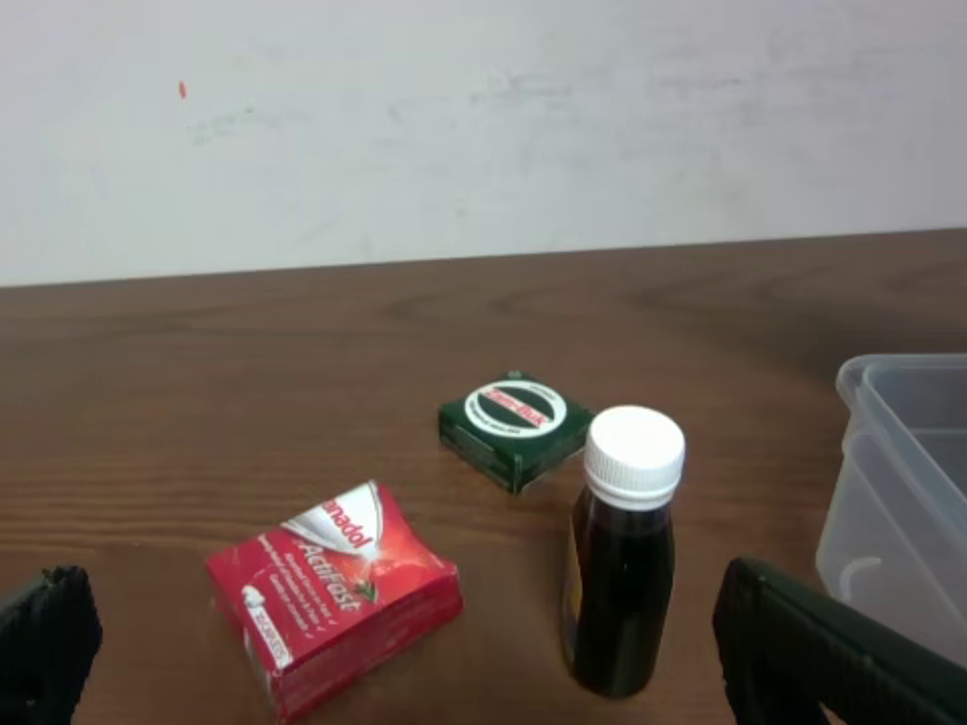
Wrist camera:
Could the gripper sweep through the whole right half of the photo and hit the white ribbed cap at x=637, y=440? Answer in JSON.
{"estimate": "yes"}

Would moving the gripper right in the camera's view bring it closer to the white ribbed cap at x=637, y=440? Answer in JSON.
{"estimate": "yes"}

